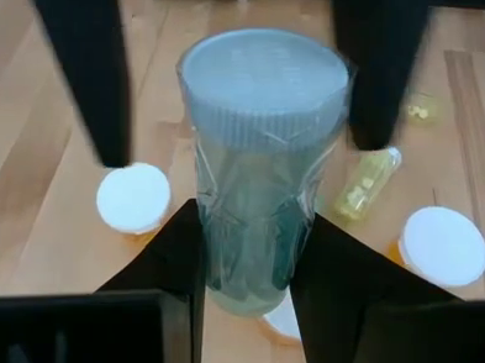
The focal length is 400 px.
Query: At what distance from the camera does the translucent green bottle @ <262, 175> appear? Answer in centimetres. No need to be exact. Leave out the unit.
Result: 7
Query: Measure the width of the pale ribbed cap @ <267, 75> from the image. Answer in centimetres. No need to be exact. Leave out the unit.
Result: 3
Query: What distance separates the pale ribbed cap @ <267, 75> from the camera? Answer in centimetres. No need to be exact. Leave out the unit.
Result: 7
